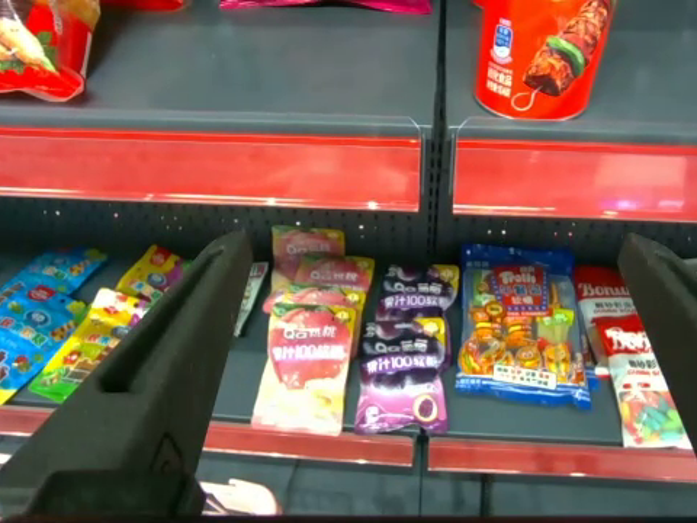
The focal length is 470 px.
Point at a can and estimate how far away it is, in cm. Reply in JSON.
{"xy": [543, 35], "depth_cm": 22.3}
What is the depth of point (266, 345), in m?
0.631
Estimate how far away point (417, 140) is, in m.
0.249
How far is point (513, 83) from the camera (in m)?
0.244
